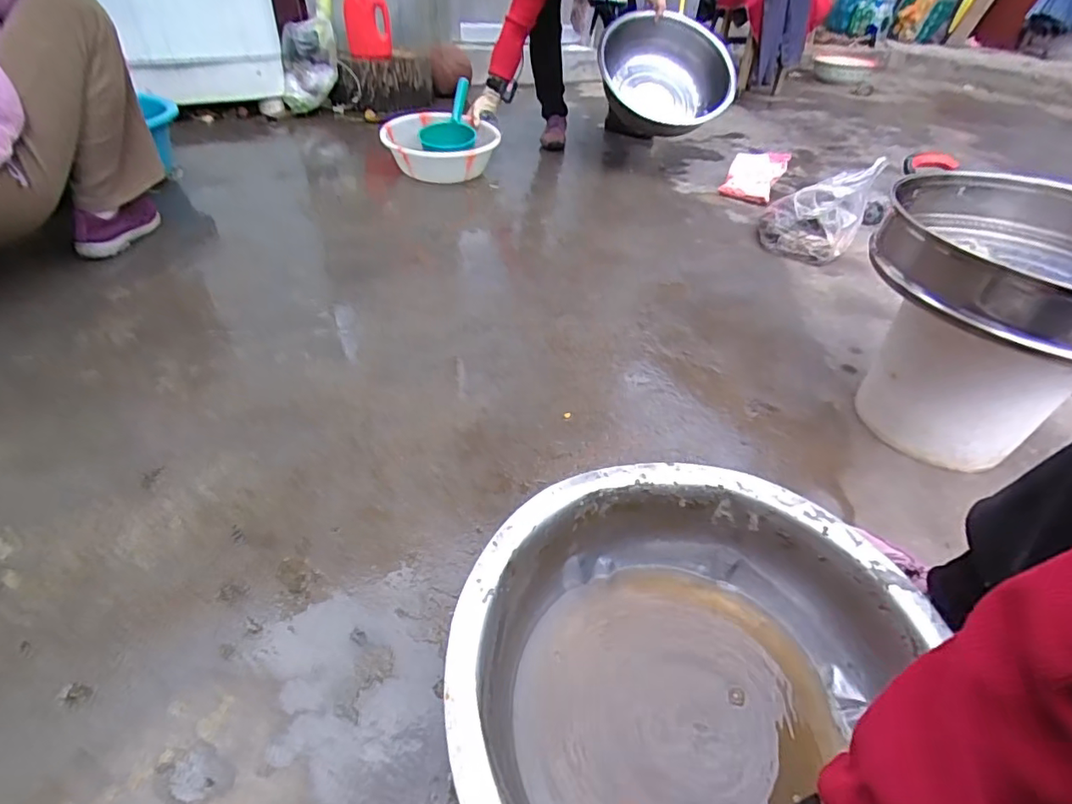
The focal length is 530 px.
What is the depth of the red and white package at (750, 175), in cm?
168.5
